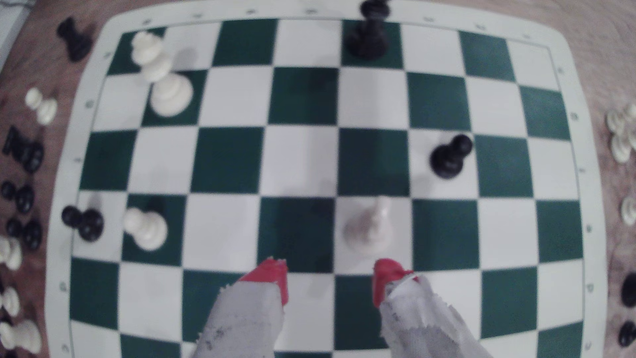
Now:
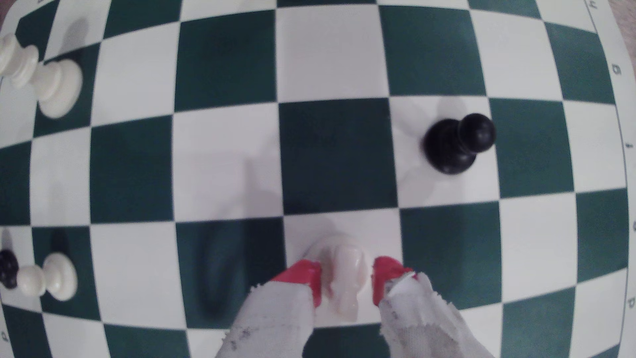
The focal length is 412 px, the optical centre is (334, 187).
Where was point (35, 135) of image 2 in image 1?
[142, 126]
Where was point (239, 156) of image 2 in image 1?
[311, 158]
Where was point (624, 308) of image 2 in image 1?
[583, 291]
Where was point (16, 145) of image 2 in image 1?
[121, 131]
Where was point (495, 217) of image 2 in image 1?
[474, 211]
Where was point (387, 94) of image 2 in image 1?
[407, 128]
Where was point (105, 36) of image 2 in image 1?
[213, 65]
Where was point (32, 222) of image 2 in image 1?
[130, 189]
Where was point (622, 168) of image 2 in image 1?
[575, 186]
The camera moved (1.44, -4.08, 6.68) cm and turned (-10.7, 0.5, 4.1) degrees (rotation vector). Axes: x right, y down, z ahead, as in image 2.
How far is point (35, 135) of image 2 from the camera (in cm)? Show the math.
In image 1: (142, 126)
Lens distortion: too large to triangulate
Depth ≈ 12.3 cm
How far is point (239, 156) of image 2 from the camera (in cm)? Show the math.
In image 1: (311, 158)
Lens distortion: small
Corrected for the turn = (311, 158) rotated by (10.7, -0.5, -4.1) degrees = (302, 81)
Disparity in y = 81 - 156 = -75 px
Pixels from centre = 81 - 187 = -106 px
Depth = (focal length * move down - pixels from centre * move ahead) / disparity = (412 * (-4.08) - (-106) * 6.68) / (-75) = (-1680.96 - (-708.08)) / (-75) = -972.88 / (-75) = 13.0 cm
